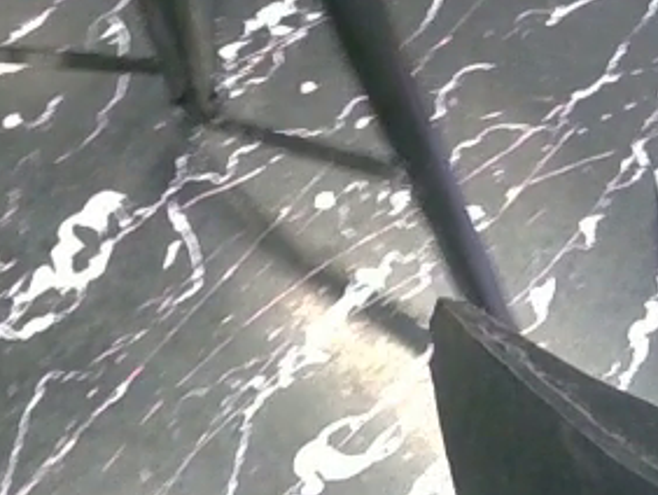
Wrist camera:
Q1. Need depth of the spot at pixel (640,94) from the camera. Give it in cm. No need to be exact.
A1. 38 cm.

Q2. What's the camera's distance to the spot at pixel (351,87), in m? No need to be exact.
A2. 0.38 m.

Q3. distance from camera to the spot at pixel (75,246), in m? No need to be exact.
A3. 0.36 m.

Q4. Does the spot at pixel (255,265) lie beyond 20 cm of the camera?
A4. Yes.

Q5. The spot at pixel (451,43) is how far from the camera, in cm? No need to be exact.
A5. 39 cm.

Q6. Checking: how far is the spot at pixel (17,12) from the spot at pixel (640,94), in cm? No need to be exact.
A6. 26 cm.

